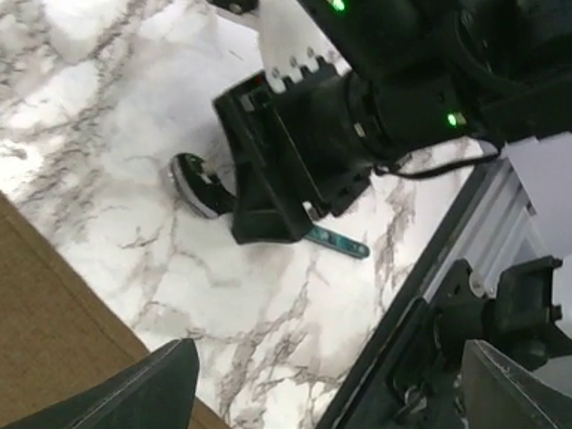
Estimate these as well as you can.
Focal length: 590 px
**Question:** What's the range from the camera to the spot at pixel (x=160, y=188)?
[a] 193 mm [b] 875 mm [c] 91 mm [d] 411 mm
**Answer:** d

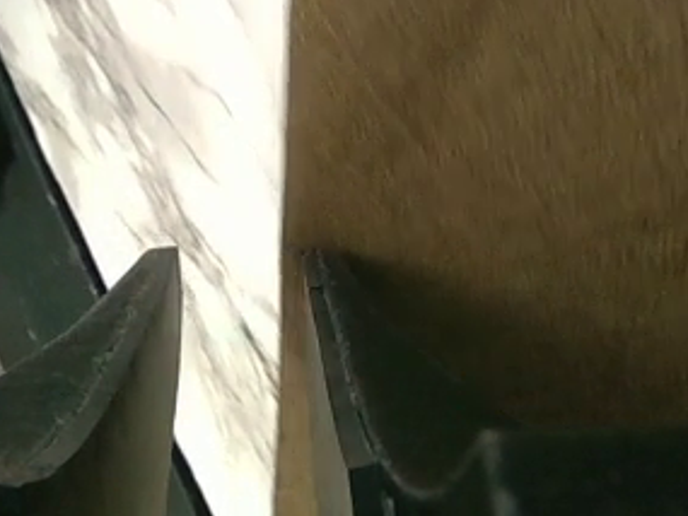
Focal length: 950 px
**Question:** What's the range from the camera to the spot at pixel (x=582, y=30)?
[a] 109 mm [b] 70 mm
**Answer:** a

